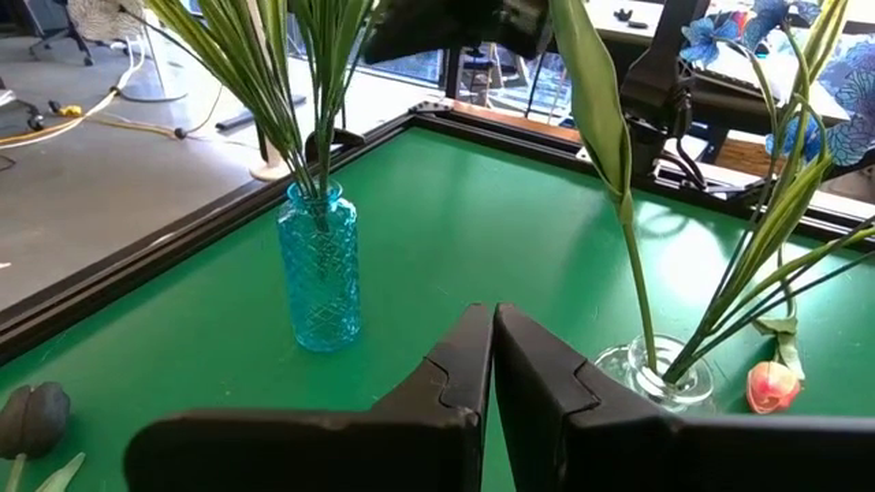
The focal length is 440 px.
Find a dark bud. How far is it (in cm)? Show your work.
Position in the image: (34, 412)
Edges: (34, 388), (34, 457)
Span in pixels = 457 - 388 = 69 px
Actual span ≈ 3.9 cm
Distance = focal length * actual span / span in pixels = 440 * 3.9 / 69 = 24.9 cm
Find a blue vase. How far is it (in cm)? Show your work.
Position in the image: (315, 220)
Edges: (285, 268), (357, 265)
Span in pixels = sqrt((357 - 285)^2 + (268 - 265)^2) = 72 px
Actual span ≈ 4.9 cm
Distance = focal length * actual span / span in pixels = 440 * 4.9 / 72 = 29.9 cm
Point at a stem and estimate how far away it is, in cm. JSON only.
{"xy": [651, 350], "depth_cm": 24.3}
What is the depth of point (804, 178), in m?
0.200
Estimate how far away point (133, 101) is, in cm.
307.0
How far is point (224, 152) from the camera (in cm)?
260.0
